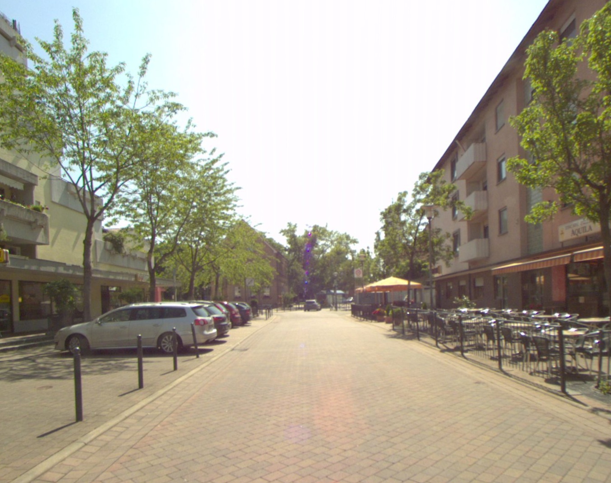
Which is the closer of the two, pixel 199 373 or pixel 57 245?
pixel 199 373

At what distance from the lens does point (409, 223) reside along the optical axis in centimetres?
2000

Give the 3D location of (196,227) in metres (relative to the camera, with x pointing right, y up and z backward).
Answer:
(-6.31, 0.67, -24.30)

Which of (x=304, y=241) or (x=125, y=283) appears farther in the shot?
(x=304, y=241)

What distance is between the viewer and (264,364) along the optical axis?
33.4 ft

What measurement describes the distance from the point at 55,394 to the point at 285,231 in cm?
6597

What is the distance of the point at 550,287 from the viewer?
1713 centimetres

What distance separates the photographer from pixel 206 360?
1110 cm

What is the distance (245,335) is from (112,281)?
1204 cm

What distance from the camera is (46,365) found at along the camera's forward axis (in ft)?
34.6

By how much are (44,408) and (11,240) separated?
1322cm

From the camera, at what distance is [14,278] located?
18.3 metres

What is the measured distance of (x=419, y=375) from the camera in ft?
27.7

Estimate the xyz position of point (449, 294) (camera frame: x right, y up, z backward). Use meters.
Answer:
(12.07, -4.49, -34.02)

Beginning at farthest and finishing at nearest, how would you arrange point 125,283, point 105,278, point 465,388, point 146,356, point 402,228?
1. point 125,283
2. point 105,278
3. point 402,228
4. point 146,356
5. point 465,388

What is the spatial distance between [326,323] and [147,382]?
18.2m

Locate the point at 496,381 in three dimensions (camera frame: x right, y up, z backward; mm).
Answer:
(3743, -2725, -7687)

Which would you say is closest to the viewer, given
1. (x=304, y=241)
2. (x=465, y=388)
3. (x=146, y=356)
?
(x=465, y=388)

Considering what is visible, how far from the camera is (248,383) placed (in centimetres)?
778

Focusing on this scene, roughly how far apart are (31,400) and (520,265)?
1778cm

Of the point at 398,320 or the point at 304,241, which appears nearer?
the point at 398,320

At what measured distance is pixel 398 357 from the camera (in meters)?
10.8

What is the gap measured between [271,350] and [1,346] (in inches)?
346
